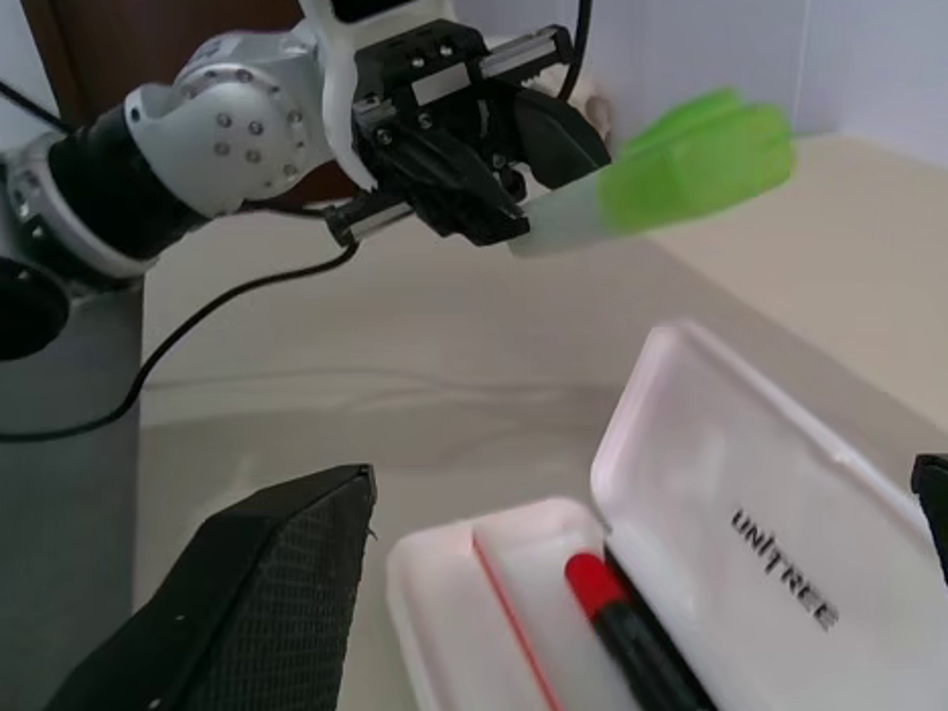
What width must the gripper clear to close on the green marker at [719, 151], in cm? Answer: 2.2 cm
